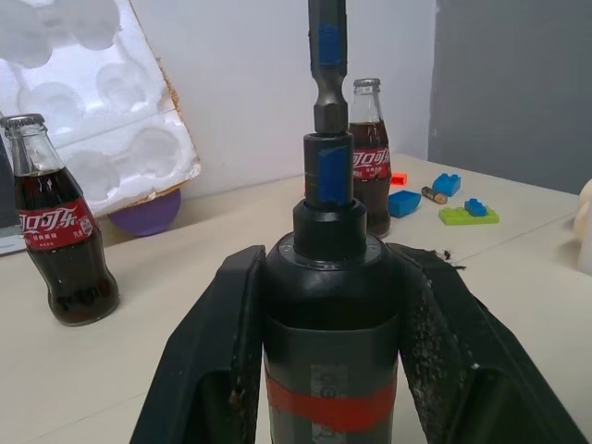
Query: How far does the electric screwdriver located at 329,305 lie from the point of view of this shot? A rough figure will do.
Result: ~0.08 metres
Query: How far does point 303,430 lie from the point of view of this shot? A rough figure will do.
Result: ~0.09 metres
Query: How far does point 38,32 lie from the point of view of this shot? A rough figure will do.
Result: ~0.41 metres
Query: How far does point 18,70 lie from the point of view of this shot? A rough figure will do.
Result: ~0.40 metres
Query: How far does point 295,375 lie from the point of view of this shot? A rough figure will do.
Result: ~0.08 metres
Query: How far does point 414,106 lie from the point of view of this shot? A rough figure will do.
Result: ~0.80 metres
